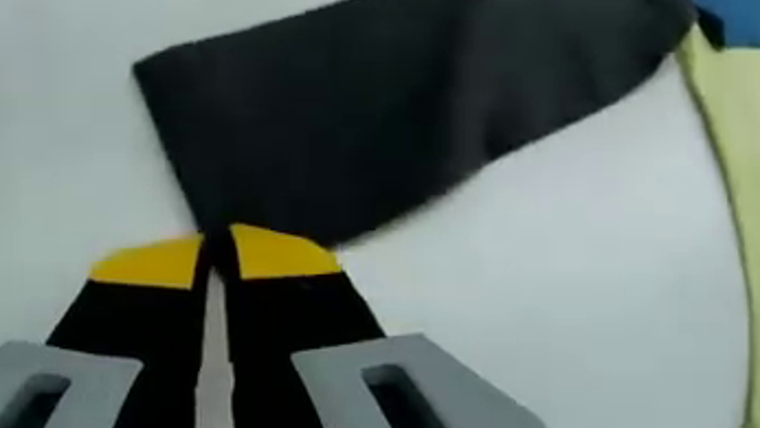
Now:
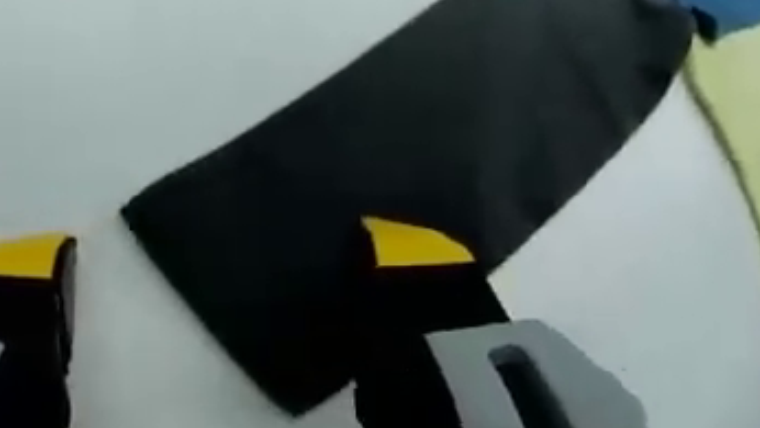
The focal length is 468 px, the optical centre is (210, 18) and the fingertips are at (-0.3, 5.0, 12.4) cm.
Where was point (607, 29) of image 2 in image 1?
[607, 4]
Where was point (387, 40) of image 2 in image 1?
out of view
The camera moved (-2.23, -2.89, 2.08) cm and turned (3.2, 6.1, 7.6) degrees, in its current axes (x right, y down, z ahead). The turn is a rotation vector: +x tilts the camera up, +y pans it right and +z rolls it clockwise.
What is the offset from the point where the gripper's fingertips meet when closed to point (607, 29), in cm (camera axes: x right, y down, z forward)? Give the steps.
Match in image 1: (607, 4)
Lens distortion: too large to triangulate
Estimated depth: about 17.9 cm
Right of the camera: about 20.8 cm
Down from the camera: about 0.6 cm
From the fingertips = (right, down, depth) - fingertips = (20.8, 0.6, 17.9) - (-0.3, 5.0, 12.4) = (21.1, -4.4, 5.5) cm
Between the fingers? no
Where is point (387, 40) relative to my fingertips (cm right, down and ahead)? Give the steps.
Match in image 1: out of view, so can't triangulate
Estimated depth: about 19.3 cm
Right of the camera: about 7.7 cm
Down from the camera: about 0.9 cm
From the fingertips = (right, down, depth) - fingertips = (7.7, 0.9, 19.3) - (-0.3, 5.0, 12.4) = (8.0, -4.1, 6.9) cm
Between the fingers? no
